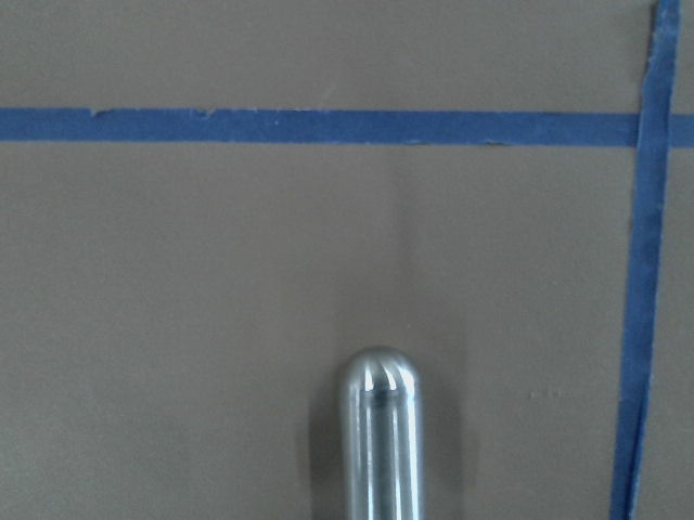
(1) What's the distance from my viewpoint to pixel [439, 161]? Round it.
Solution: Approximately 15 centimeters
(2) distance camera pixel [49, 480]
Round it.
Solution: Approximately 16 centimeters
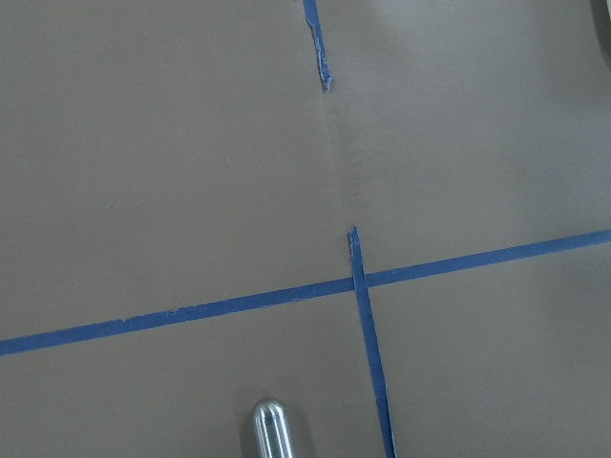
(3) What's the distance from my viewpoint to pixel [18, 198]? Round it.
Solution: Approximately 30 centimeters
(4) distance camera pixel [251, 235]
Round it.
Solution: Approximately 32 centimeters
